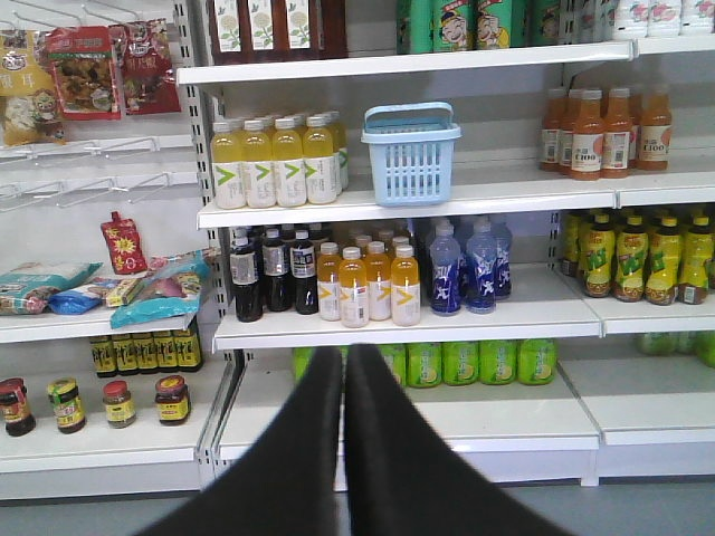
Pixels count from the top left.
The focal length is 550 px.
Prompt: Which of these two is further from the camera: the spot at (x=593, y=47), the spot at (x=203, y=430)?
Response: The spot at (x=203, y=430).

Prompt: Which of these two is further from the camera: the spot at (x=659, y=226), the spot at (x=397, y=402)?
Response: The spot at (x=659, y=226).

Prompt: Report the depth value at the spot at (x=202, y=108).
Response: 1.46 m.

